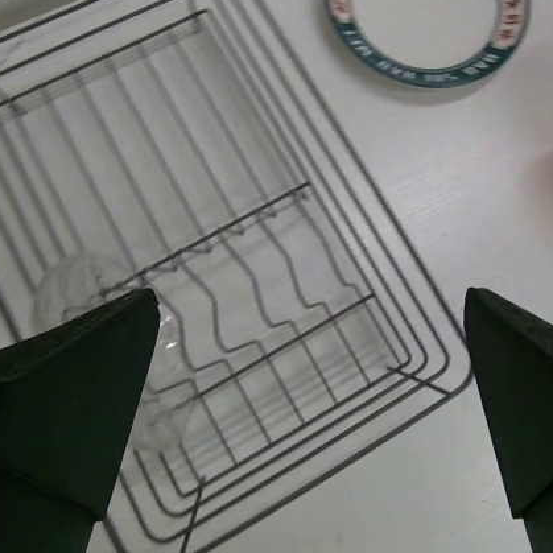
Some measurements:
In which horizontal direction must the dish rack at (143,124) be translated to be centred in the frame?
Right.
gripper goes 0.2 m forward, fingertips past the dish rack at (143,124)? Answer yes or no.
No.
